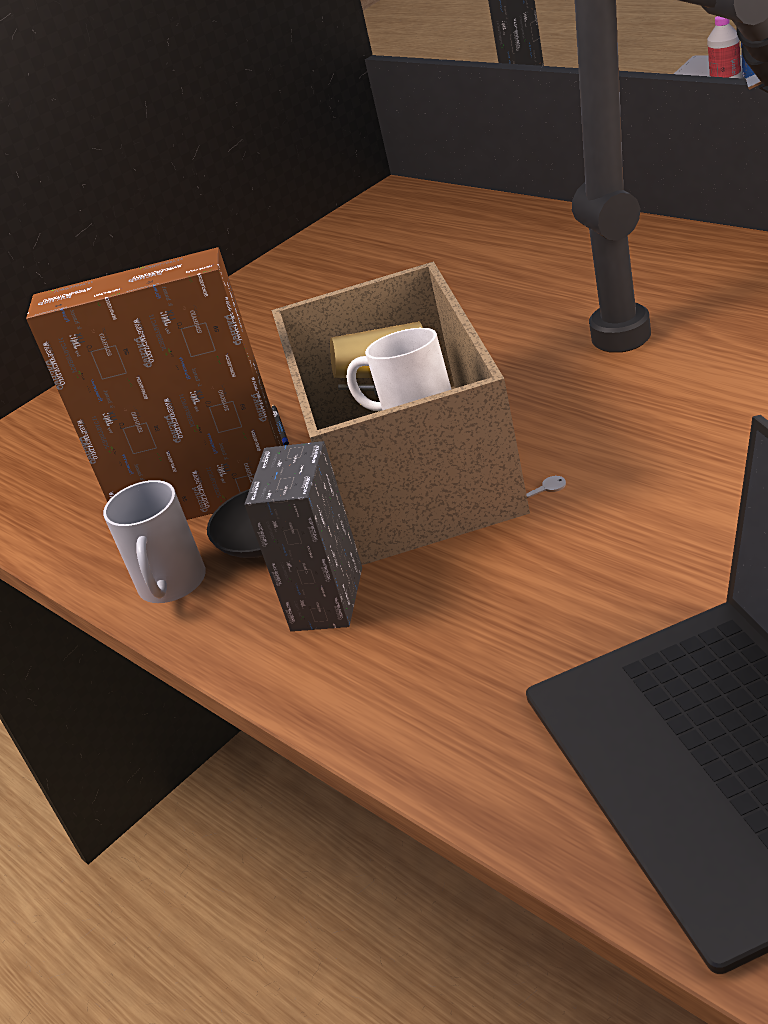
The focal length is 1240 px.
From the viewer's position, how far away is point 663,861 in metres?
0.93

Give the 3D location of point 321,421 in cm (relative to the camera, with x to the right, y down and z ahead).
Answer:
(-7.8, -11.3, 154.0)

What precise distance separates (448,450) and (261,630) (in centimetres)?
26.4

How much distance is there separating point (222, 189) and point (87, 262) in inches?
10.34

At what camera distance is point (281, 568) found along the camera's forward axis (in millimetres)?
1197

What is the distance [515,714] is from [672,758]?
0.15 m

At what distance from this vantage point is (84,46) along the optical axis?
1687mm

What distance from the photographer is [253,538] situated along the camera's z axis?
4.544 ft

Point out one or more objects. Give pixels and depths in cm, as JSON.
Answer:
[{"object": "mug", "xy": [155, 541], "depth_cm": 128.7}]

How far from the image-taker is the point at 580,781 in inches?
40.08

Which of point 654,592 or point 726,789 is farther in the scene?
point 654,592

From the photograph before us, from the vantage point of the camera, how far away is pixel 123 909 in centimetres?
203.1

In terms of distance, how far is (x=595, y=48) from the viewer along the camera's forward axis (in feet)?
4.36

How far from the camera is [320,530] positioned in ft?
3.83

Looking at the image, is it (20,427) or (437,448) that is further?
(20,427)

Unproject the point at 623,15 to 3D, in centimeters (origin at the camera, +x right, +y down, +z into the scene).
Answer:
(100.0, -207.2, 515.7)

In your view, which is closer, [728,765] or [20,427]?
[728,765]

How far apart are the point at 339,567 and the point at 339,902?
3.014 ft
